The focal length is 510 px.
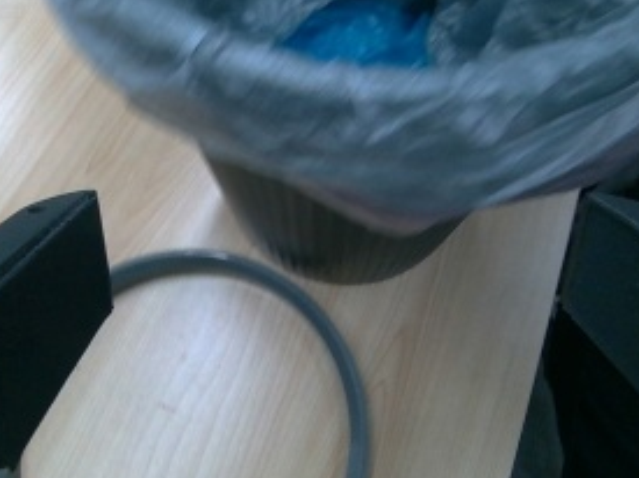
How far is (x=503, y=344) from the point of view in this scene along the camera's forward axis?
375 millimetres

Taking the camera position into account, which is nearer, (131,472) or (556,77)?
(556,77)

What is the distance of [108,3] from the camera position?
14.1 cm

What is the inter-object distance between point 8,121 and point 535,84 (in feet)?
1.50

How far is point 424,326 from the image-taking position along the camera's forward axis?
0.38 m

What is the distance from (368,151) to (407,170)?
13 millimetres

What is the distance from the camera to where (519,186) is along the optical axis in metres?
0.15

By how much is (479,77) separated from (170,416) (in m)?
0.31

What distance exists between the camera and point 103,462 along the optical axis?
34.4 centimetres

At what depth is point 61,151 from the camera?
0.43 meters

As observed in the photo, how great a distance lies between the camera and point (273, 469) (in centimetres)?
34.4

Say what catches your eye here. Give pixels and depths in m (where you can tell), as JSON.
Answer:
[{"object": "grey ring", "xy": [328, 344]}, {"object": "bag", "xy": [363, 100], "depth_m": 0.136}]

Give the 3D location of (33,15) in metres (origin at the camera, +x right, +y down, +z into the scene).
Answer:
(-0.282, -0.222, 0.484)

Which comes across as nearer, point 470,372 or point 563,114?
point 563,114

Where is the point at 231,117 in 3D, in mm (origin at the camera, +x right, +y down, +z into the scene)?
(-26, -36, 147)

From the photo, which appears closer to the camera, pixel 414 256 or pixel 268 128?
pixel 268 128

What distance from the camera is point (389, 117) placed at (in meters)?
0.14

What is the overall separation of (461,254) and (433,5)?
0.603 feet
